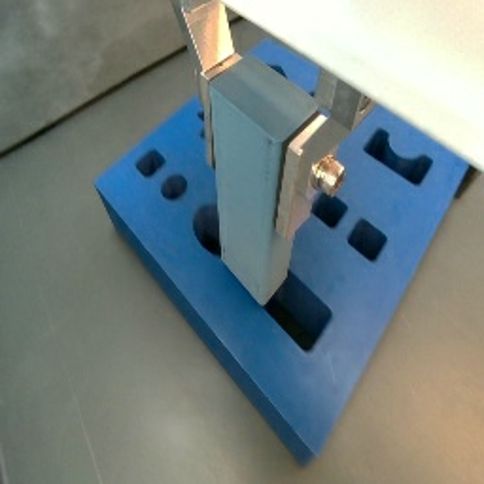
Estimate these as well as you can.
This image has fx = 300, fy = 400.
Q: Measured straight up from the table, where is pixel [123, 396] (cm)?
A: Pixel [123, 396] is 0.0cm above the table.
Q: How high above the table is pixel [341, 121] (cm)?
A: Measured up from the table, pixel [341, 121] is at 15.5cm.
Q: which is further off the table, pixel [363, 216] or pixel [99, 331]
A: The one that's higher is pixel [363, 216].
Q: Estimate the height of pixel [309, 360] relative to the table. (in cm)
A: Measured up from the table, pixel [309, 360] is at 4.8cm.
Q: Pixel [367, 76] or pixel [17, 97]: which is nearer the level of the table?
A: Of pixel [367, 76] and pixel [17, 97], pixel [17, 97] is lower.
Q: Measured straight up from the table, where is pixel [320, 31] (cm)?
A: Measured up from the table, pixel [320, 31] is at 18.5cm.
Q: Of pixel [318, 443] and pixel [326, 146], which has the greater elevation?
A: The one that's higher is pixel [326, 146].
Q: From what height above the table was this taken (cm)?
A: The lens's height over the table is 22.4cm.
